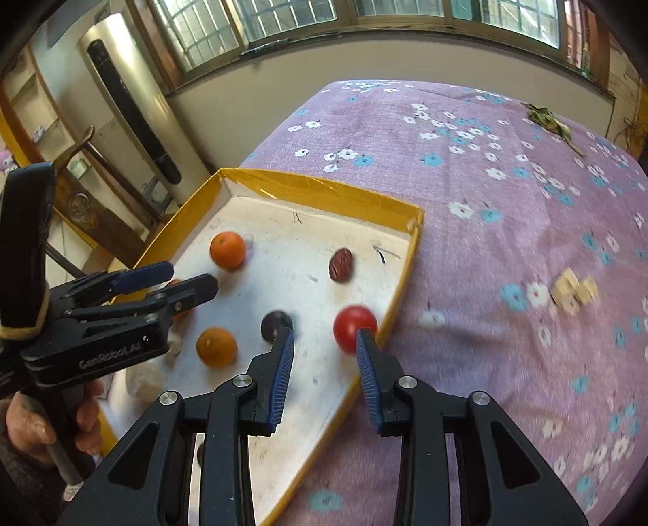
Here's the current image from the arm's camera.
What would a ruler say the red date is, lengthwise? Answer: Approx. 2.7 centimeters
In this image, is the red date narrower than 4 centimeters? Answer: Yes
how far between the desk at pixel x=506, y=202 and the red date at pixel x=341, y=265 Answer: Approx. 19.2 centimeters
